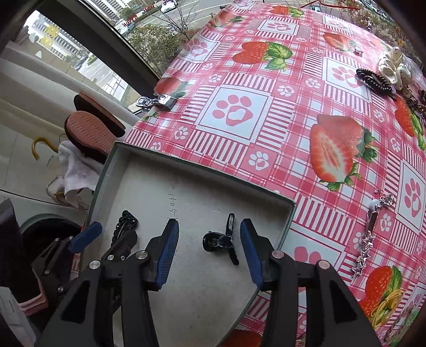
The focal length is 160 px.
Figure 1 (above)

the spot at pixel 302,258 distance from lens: 11.5 cm
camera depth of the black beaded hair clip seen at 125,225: 17.7 cm
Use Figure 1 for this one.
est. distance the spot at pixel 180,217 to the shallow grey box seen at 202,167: 6.1 cm
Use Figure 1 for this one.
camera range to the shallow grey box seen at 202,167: 13.2 cm
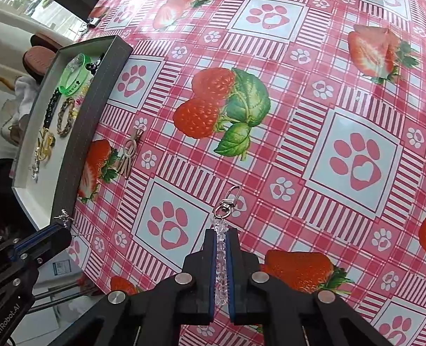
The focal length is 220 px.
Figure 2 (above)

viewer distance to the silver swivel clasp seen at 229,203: 18.0 cm
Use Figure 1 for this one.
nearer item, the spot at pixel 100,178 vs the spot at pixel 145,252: The spot at pixel 145,252
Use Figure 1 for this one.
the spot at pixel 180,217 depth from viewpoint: 16.1 cm
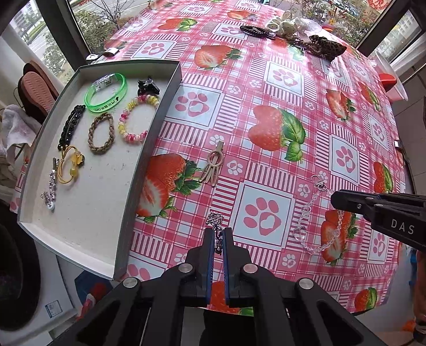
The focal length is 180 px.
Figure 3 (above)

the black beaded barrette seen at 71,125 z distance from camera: 21.1 cm
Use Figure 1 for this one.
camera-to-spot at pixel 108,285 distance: 6.4 cm
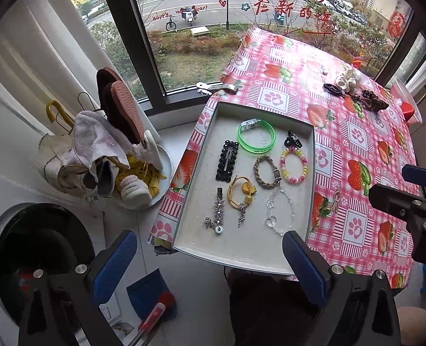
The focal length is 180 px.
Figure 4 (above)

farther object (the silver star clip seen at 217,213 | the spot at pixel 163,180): The spot at pixel 163,180
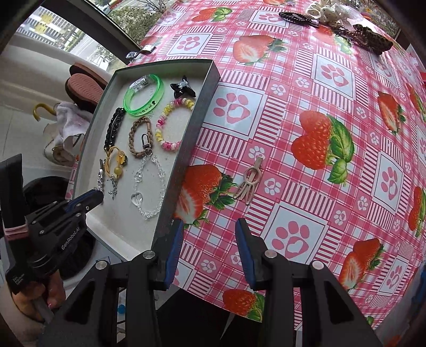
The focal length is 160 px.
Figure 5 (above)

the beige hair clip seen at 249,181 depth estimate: 18.0 cm
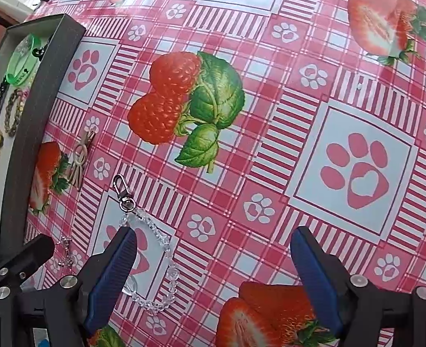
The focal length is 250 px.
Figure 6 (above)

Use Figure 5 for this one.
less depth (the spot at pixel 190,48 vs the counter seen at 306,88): The counter seen at 306,88
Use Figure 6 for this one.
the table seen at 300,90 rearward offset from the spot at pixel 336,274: 7.5 cm
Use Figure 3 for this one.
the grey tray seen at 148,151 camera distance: 19.9 cm
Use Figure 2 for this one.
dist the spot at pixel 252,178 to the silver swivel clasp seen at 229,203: 3.0 cm
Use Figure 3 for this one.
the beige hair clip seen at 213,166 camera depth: 21.3 cm
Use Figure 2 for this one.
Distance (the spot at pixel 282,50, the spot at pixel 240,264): 19.3 cm
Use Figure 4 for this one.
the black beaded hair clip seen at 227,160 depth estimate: 32.7 cm
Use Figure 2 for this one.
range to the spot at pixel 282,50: 17.9 cm
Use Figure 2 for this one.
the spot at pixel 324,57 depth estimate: 16.4 cm
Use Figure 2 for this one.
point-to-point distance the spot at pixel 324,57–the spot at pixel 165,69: 17.1 cm
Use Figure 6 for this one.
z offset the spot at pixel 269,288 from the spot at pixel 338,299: 8.4 cm
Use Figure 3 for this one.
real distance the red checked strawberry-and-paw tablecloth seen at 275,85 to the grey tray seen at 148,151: 23.0 cm
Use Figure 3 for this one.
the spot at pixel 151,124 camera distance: 19.0 cm
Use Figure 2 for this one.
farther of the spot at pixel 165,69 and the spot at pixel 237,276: The spot at pixel 165,69
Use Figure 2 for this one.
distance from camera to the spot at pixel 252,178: 17.6 cm
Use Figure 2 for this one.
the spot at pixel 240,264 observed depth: 8.4 cm
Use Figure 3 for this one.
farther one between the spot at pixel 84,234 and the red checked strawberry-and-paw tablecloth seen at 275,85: The red checked strawberry-and-paw tablecloth seen at 275,85
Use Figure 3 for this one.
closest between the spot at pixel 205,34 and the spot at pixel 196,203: The spot at pixel 196,203
